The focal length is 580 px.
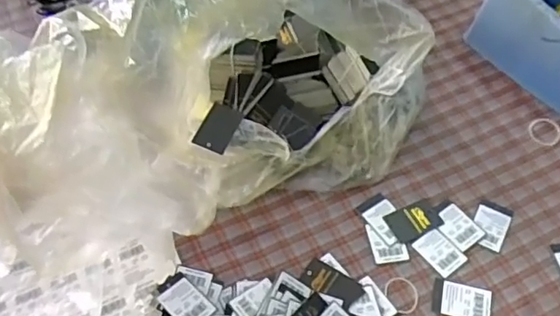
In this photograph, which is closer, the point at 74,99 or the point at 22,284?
the point at 74,99

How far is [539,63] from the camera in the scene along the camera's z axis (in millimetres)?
604

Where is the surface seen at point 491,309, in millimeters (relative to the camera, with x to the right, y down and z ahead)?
(177, 127, 485)

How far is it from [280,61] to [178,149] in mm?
160

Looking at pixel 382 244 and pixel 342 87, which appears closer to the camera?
pixel 382 244

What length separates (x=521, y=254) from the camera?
0.517m

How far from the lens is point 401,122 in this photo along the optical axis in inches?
21.37

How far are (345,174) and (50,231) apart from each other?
0.261 m

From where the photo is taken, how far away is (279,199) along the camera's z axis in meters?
0.542

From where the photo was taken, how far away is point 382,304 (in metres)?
0.481

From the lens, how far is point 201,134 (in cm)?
53.0

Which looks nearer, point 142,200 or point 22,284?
point 142,200

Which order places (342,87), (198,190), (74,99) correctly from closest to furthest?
(74,99) < (198,190) < (342,87)

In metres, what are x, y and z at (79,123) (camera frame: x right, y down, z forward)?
(-0.143, -0.025, 0.410)

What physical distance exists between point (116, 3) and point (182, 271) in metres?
0.225

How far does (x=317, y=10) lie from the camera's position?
1.769 feet

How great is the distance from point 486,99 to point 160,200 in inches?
15.05

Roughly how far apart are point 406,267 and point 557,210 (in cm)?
16.1

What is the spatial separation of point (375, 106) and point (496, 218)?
0.152 m

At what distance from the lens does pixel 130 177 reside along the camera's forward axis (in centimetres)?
40.4

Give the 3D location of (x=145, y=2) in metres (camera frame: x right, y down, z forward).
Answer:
(-0.109, -0.125, 0.469)

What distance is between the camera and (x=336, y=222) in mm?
531

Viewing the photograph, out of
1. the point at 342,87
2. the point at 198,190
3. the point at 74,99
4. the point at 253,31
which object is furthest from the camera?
the point at 342,87
